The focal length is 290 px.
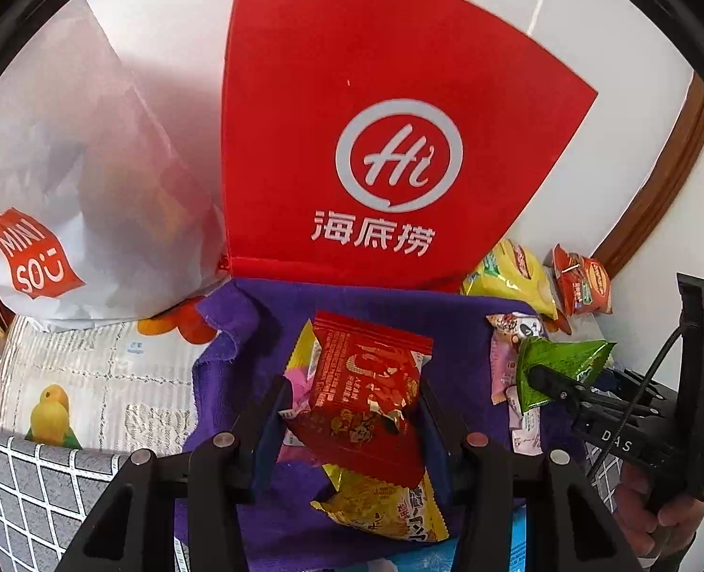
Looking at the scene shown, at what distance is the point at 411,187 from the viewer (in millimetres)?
190

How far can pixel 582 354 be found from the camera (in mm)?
174

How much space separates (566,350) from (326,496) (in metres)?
0.211

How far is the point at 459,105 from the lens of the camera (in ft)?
0.465

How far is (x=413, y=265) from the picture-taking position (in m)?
0.249

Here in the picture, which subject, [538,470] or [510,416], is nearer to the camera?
[538,470]

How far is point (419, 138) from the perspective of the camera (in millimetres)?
162

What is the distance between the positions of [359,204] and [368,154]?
40mm

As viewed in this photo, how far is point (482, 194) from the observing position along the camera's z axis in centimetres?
19.5

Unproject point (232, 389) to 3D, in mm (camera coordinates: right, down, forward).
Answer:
(-80, 68, 174)

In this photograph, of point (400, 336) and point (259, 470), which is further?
point (400, 336)

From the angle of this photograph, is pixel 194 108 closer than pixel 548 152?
No

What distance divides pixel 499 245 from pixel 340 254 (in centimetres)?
22.9

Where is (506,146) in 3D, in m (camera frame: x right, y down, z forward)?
(0.104, -0.097, 0.161)

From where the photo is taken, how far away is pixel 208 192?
240 millimetres

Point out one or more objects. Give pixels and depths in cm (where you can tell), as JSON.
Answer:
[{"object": "red paper bag", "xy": [383, 147], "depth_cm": 16.6}, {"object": "red snack packet", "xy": [369, 388], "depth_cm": 9.5}, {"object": "green packet", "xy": [558, 365], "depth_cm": 17.8}, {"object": "white shopping bag", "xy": [70, 194]}, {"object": "yellow snack packet", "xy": [388, 507], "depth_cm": 12.2}, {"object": "purple cloth", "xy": [255, 332]}]

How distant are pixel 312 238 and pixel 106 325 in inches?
8.29

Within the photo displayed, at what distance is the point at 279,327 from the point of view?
0.242m
